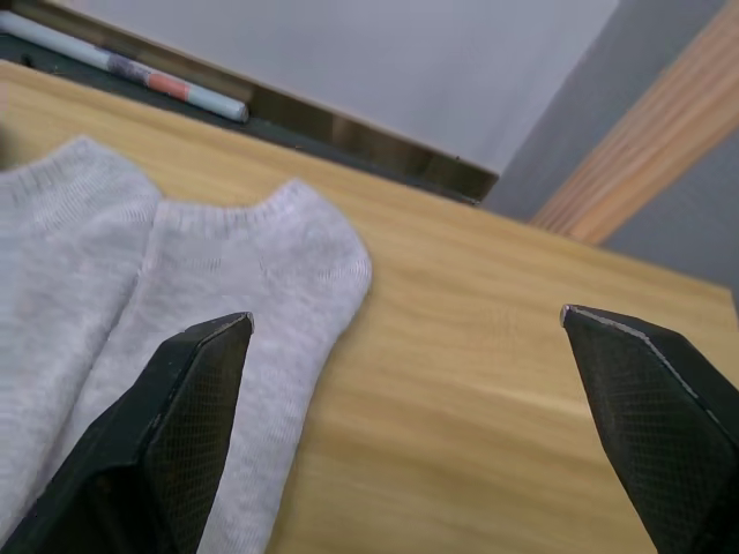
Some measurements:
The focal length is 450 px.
### How far is the surface at (231, 254) located from the surface at (151, 404)? Answer in a sentence.
I get 14.9 cm.

### Given the surface at (152, 274) and the surface at (151, 404), return the one closer to the camera. Tell me briefly.
the surface at (151, 404)

### Estimate the true distance between the surface at (605, 365) and the surface at (605, 424). Tell me briefly.
About 1.1 cm.

